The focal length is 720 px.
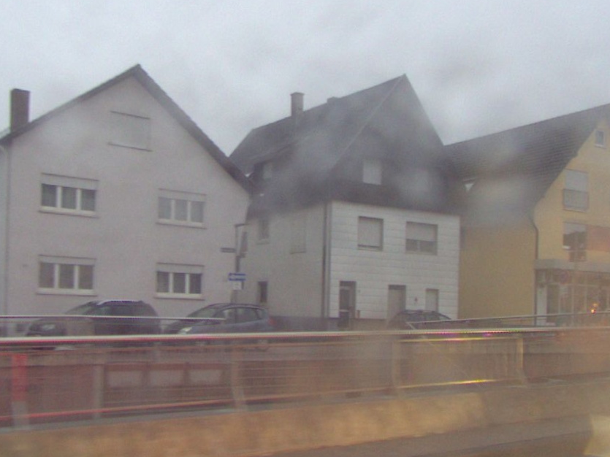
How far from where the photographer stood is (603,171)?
44.8 metres

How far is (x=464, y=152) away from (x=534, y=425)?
4267cm

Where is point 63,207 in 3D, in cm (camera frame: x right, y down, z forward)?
(-862, -76, 2494)

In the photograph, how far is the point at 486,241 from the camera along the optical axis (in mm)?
43207

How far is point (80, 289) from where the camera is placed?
82.5ft

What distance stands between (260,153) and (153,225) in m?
12.6

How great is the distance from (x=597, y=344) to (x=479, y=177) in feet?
119

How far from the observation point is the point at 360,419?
23.0 ft

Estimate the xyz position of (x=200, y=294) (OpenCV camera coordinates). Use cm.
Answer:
(-423, 254, 2864)

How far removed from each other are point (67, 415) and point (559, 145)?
35.7 metres

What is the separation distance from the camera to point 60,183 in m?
25.2

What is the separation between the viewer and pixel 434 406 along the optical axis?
7.69 metres

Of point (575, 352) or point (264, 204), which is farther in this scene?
point (264, 204)

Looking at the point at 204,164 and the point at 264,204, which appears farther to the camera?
the point at 264,204

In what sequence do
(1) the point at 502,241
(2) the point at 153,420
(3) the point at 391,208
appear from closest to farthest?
(2) the point at 153,420 < (3) the point at 391,208 < (1) the point at 502,241

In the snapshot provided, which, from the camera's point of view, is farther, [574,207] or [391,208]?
[574,207]

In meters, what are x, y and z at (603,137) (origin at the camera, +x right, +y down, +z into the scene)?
(16.88, -4.87, 44.97)

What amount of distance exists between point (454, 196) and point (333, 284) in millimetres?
9011

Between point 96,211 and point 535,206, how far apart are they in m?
25.2

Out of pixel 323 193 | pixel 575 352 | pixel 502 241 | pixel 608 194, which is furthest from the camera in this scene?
pixel 608 194

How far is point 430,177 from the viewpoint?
3884cm

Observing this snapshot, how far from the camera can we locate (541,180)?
136 feet

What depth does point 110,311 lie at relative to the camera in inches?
620
